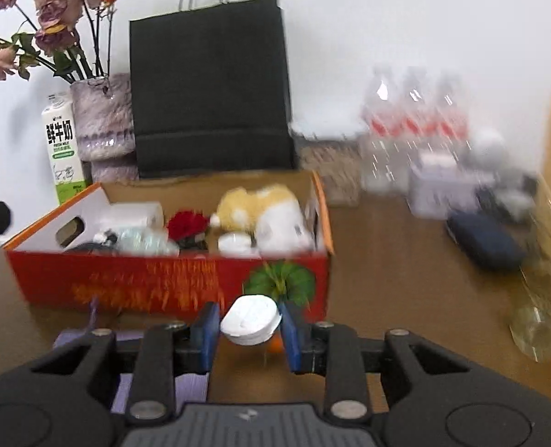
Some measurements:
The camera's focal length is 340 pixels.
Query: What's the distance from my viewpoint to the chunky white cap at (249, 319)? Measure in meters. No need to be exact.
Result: around 0.14 m
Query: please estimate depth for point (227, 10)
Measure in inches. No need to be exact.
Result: around 17 in
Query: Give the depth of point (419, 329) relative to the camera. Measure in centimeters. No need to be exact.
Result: around 27 cm
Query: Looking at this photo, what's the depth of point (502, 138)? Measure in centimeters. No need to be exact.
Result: around 49 cm
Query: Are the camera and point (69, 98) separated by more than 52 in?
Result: no
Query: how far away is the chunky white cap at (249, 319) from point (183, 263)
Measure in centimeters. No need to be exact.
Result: around 14 cm
